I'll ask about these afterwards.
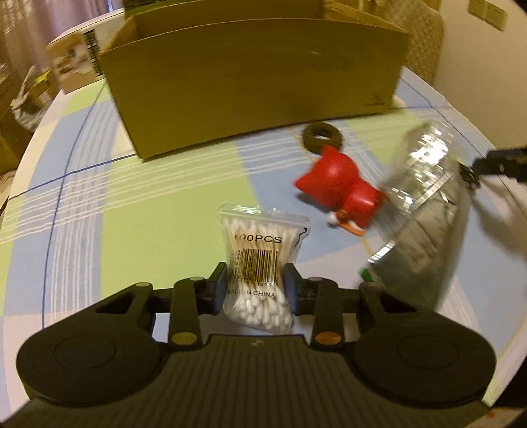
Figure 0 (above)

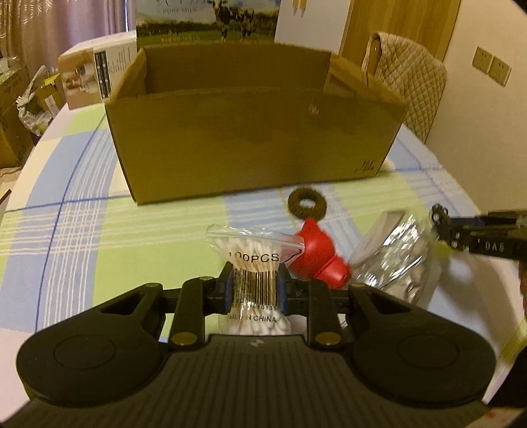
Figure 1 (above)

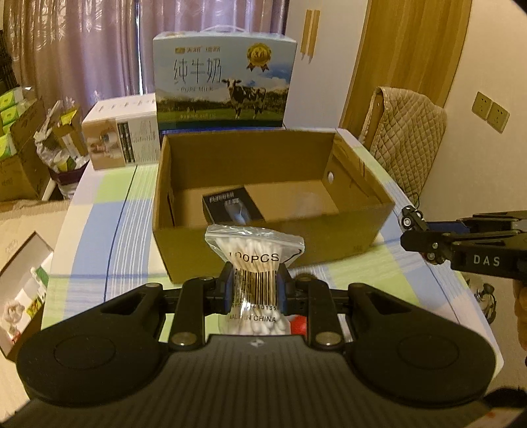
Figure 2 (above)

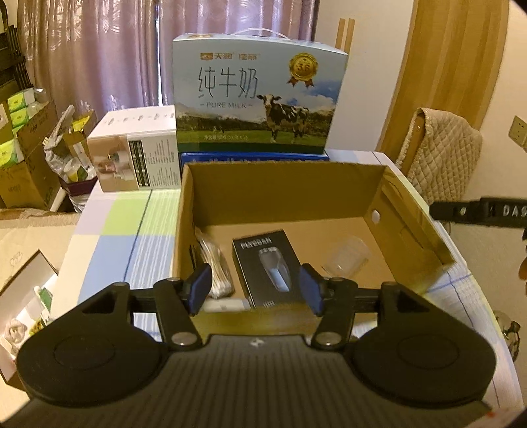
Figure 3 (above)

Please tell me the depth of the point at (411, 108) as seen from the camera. 584 mm.
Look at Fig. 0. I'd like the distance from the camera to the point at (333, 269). 175 mm.
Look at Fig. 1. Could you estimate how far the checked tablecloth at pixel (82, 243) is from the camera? 219 mm.
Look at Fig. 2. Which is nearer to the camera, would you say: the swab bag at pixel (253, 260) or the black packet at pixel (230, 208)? The swab bag.
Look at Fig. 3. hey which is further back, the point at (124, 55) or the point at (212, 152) The point at (124, 55).
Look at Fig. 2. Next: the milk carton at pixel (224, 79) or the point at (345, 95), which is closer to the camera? The milk carton at pixel (224, 79).
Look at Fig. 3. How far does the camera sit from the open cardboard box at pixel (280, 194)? 390 mm.
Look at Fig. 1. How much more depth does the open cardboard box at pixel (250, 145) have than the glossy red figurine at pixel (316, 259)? 37 mm.
